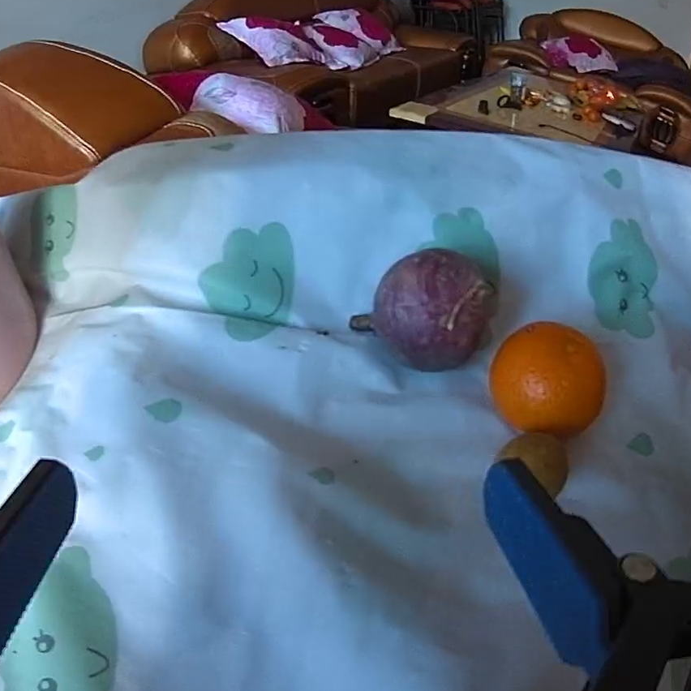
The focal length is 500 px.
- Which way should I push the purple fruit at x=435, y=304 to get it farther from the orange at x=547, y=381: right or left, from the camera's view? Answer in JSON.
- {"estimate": "left"}
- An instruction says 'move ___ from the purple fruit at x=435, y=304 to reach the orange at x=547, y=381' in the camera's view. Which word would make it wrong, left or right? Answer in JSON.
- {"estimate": "left"}
